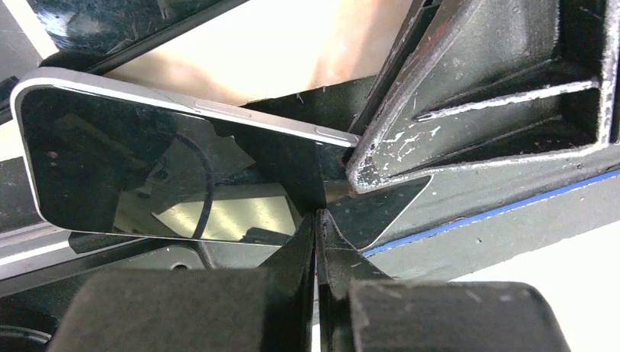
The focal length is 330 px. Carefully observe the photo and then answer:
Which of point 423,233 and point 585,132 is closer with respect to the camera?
point 585,132

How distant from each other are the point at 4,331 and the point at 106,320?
0.159 metres

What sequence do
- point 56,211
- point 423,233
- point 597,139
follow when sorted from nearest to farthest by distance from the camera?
point 597,139, point 56,211, point 423,233

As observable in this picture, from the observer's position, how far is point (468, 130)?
11.1cm

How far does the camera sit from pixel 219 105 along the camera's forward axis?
0.110m

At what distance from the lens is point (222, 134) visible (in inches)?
4.38

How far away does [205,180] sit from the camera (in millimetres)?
123

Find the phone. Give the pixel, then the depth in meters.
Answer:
(141, 166), 0.113 meters

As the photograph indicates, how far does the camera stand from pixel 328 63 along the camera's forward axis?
0.425 ft

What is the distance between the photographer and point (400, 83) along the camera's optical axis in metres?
0.103

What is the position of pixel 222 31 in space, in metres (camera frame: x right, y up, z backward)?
(-0.030, 0.050, -0.114)

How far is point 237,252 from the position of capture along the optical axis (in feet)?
0.549

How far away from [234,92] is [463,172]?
0.423 ft

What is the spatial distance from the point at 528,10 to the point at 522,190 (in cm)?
14.7

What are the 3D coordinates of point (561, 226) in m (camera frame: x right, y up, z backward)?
(0.180, -0.036, -0.230)

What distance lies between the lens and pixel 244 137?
114 millimetres

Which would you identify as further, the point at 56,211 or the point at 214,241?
the point at 214,241

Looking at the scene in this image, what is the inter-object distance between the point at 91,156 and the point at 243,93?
5.5 cm
